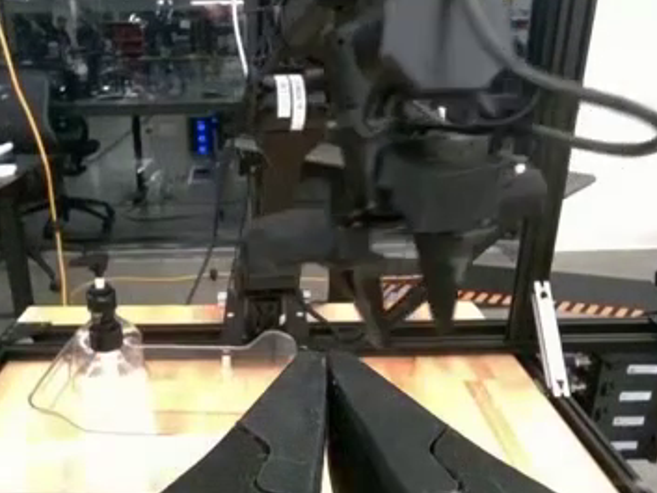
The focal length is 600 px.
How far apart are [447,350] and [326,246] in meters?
0.56

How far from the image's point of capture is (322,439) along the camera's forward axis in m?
0.07

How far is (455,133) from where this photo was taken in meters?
0.35

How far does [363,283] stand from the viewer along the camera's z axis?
0.38 metres

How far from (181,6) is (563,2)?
2.97m

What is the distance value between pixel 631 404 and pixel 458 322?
266mm

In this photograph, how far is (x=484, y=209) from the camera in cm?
34.4

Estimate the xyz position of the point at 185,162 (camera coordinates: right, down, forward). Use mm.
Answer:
(-856, -496, 3539)

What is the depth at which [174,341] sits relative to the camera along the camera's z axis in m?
0.86

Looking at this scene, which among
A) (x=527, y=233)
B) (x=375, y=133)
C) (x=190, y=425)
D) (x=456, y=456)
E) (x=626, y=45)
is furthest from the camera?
(x=626, y=45)

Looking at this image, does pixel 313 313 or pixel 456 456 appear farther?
pixel 313 313

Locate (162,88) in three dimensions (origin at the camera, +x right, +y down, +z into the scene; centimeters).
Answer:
(-94.3, -89.5, 337.3)

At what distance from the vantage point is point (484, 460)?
2.62 inches

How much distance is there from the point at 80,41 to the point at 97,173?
72.9 centimetres

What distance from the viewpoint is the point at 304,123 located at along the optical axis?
1.977 feet

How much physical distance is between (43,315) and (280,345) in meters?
0.41

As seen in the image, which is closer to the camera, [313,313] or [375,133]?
[375,133]

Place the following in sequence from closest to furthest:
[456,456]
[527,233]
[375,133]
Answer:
[456,456], [375,133], [527,233]

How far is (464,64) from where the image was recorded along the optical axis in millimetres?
298

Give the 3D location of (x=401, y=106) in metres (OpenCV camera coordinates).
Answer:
(0.040, -0.080, 0.355)

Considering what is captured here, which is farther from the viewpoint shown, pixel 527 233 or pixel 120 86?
pixel 120 86

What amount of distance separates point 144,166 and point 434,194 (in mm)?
3398

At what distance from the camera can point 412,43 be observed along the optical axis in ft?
0.96
